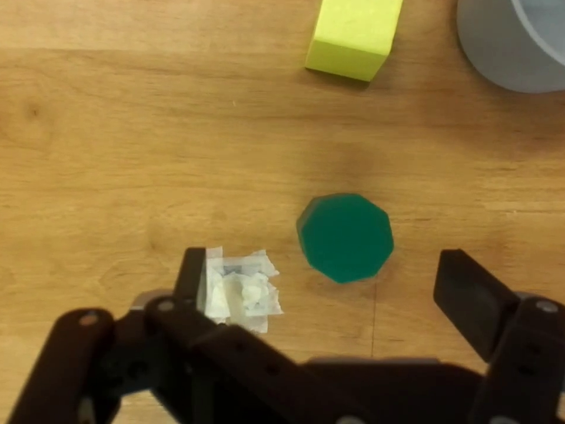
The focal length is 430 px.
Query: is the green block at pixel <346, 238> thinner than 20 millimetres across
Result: no
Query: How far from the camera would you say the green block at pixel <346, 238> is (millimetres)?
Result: 180 millimetres
